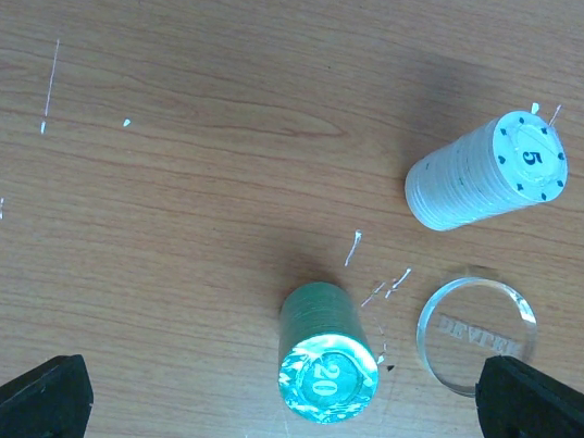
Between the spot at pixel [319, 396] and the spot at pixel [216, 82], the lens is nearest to the spot at pixel [319, 396].
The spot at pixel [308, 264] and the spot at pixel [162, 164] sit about 87 mm from each other.
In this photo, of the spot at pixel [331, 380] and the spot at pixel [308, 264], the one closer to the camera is the spot at pixel [331, 380].
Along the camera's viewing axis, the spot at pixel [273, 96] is 214 mm out.
